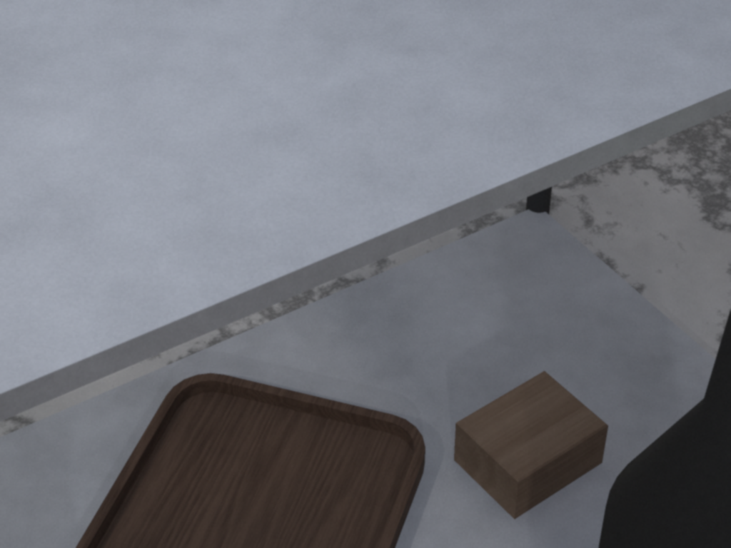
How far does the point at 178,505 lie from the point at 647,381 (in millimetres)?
257

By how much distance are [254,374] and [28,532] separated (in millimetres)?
146

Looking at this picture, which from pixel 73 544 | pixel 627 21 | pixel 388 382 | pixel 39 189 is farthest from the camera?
pixel 388 382

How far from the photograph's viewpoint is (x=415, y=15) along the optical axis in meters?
0.40

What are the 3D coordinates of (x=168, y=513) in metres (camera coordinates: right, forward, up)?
(-0.096, 0.638, -0.117)

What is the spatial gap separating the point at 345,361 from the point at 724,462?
364 millimetres

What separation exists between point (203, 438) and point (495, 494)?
0.15 meters

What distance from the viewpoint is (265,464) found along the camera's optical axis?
26.00 inches

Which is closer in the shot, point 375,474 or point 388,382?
point 375,474

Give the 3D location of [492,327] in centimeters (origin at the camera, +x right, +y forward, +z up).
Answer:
(7.1, 73.5, -3.0)

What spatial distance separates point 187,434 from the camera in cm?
67.6

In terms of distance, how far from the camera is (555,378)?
70.6cm

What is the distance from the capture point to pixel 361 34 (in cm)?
39.0

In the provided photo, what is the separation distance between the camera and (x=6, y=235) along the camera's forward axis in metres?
0.32

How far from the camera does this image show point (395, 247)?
0.33 metres

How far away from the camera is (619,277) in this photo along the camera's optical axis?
764mm

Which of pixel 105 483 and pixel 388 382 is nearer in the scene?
pixel 105 483

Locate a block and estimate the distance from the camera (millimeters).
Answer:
(530,444), 632 millimeters
